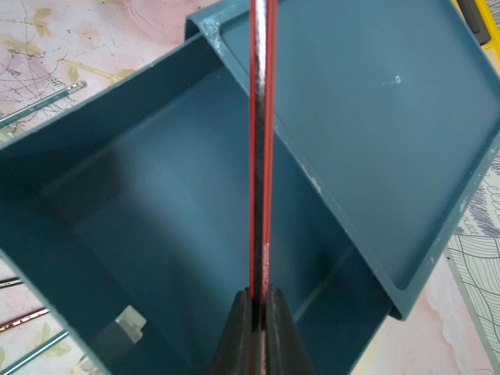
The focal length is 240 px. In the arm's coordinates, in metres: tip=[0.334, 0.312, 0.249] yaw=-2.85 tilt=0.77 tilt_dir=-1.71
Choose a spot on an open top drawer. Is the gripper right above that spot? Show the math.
Open top drawer: pixel (176, 198)
Spot straight below the gripper: (215, 270)
Error right in the picture ≈ -0.029 m
Error up in the picture ≈ 0.045 m
Picture right, in the arm's axes = (cos(yaw), sin(yaw)) = (cos(-2.85), sin(-2.85)) = (-0.958, -0.287)
Picture up, in the arm's axes = (-sin(yaw), cos(yaw)) = (0.287, -0.958)
Move = error right * picture right + error up * picture up = -0.029 * (-0.958, -0.287) + 0.045 * (0.287, -0.958) = (0.041, -0.035) m
Goal = tip + move = (0.334, 0.312) + (0.041, -0.035) = (0.375, 0.277) m
Distance to move = sqrt(0.041^2 + (-0.035)^2) = 0.054 m
Lined up (within 0.02 m)? 0.054 >= 0.02, so no
